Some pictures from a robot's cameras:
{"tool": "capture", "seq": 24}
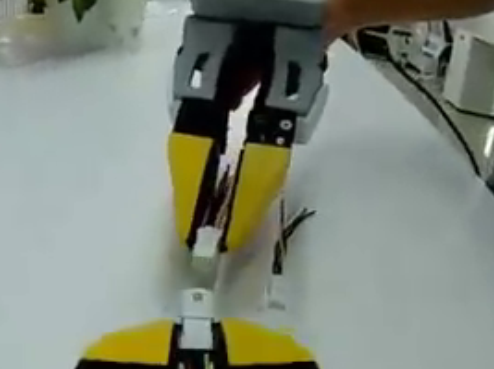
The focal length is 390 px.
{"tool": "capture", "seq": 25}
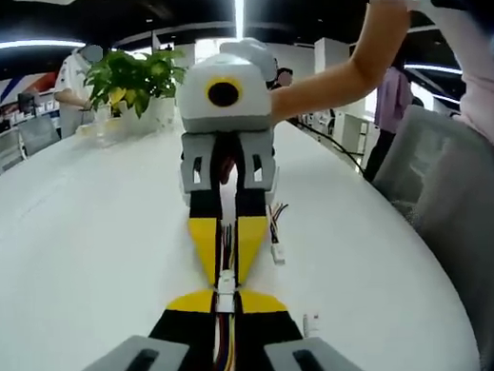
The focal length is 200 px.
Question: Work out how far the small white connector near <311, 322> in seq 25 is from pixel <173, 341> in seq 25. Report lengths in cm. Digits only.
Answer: 9.4

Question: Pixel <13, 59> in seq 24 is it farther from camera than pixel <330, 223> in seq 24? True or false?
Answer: true

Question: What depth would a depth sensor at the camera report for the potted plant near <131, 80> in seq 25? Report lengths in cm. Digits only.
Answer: 47.2

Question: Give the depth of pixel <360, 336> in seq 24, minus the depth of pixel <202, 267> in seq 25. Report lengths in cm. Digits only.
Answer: 2.8

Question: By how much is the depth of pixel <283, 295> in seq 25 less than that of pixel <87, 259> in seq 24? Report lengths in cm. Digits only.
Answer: 7.1

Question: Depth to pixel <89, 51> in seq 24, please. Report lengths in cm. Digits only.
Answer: 63.8

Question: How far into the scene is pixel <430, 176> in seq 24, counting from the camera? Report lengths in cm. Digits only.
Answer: 32.9

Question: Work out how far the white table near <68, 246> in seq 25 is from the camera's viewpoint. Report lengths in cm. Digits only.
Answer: 13.8

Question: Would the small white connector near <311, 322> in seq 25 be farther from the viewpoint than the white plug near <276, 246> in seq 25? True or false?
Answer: false

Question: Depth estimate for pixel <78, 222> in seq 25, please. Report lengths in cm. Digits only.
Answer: 17.6

